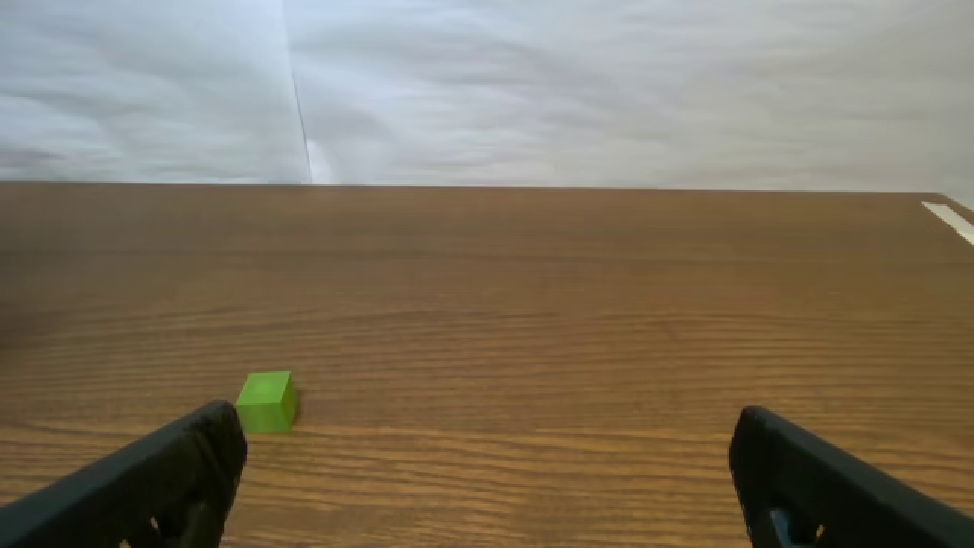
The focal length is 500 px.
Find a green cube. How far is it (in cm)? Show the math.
Pixel: (268, 402)
Edge pixels: (267, 372), (267, 433)
Span in the image = 433 − 372 = 61 px
Actual span ≈ 3.7 cm
Distance from the camera = focal length × actual span / span in the image = 500 × 3.7 / 61 = 30.3 cm
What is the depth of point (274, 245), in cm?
50.4
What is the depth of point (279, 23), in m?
0.534
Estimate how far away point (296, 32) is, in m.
0.538
